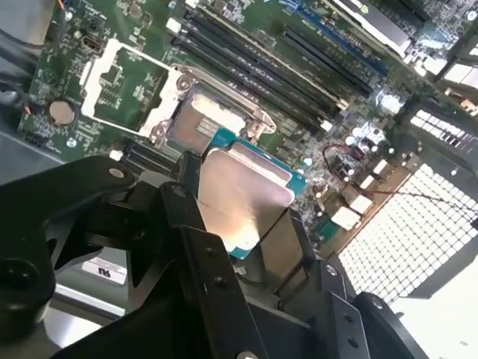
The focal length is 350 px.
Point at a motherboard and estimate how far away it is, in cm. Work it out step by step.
Location: (145, 78)
Endpoints: (27, 113), (397, 113)
Apparent size = 397 - 27 = 370 px
Actual size: about 32.1 cm
Distance = focal length * actual size / apparent size = 350 * 32.1 / 370 = 30.4 cm
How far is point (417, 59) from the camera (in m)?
0.280
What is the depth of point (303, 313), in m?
0.102
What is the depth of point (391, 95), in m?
0.296
